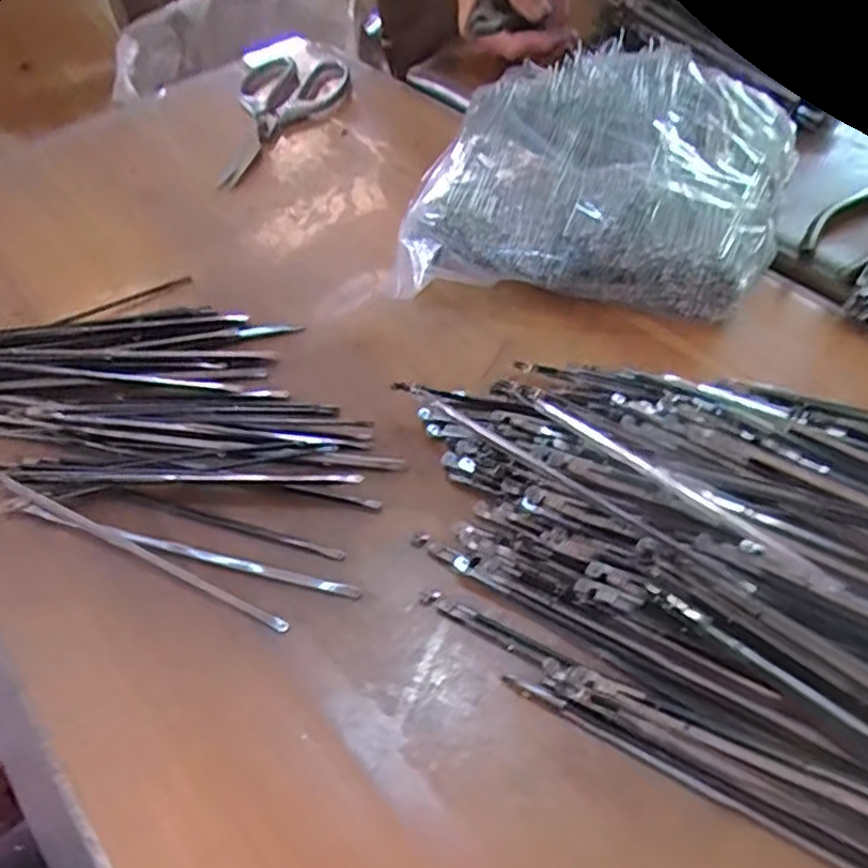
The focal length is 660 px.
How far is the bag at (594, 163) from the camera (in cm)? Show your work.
Edge pixels: (422, 180), (790, 180)
Physical size: about 24.8 cm
Size in the image = 790 - 422 = 368 px
Distance = focal length * physical size / size in the image = 660 * 24.8 / 368 = 44.5 cm
